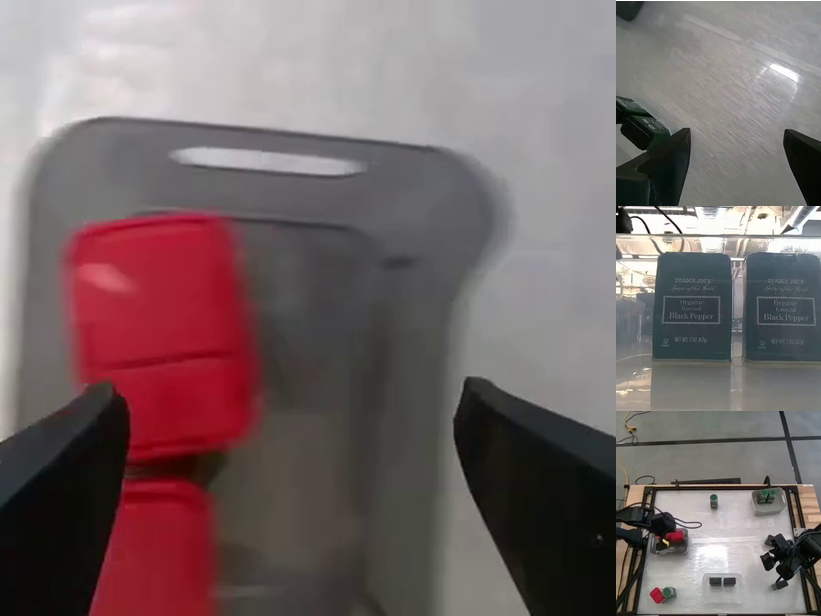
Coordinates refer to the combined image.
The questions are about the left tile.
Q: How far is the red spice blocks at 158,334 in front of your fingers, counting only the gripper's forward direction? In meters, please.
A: 0.049 m
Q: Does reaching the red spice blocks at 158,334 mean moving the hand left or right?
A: left
